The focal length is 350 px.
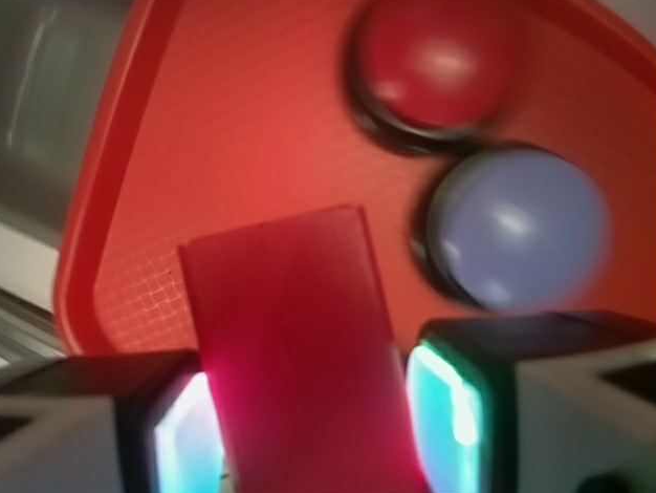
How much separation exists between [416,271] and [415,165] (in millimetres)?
54

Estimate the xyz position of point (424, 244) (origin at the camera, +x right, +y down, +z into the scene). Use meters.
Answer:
(0.050, -0.001, 0.179)

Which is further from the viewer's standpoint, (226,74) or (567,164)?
(226,74)

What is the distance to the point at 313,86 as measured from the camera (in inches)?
6.69

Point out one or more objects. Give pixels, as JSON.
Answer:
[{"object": "small flat red plastic block", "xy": [292, 350]}]

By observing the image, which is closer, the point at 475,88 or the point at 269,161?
the point at 475,88

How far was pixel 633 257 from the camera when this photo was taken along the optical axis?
17.7cm

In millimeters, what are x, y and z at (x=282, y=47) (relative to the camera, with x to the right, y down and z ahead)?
(-22, -98, 167)

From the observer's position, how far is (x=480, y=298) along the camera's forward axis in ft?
0.50

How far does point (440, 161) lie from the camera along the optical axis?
0.17 m

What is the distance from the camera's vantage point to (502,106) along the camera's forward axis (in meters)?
0.14

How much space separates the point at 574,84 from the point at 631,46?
0.03 meters

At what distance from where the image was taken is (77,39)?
0.19 metres

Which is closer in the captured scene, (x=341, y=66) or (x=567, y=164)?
(x=567, y=164)

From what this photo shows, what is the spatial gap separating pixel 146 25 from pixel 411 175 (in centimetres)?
14.9

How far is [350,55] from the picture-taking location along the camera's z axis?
0.508ft

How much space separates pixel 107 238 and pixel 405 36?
18.3 cm

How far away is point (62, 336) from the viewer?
0.600ft
